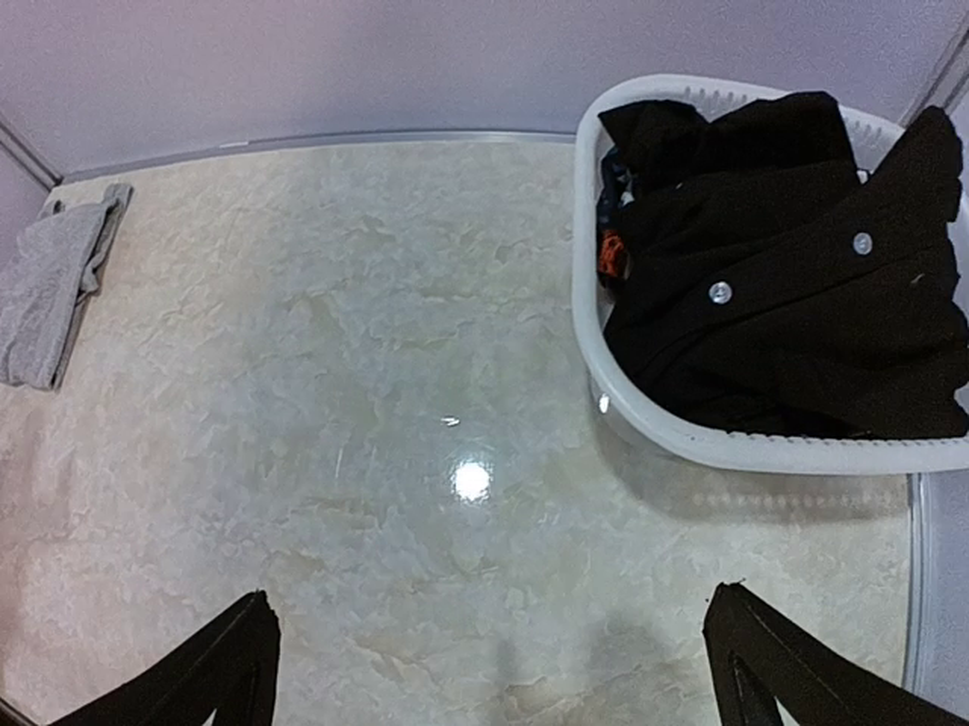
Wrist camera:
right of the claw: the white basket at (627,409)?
yes
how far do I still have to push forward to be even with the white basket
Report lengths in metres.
Around 0.154 metres forward.
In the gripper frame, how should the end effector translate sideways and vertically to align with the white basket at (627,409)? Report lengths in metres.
Go 0.069 metres right and 0.039 metres down.
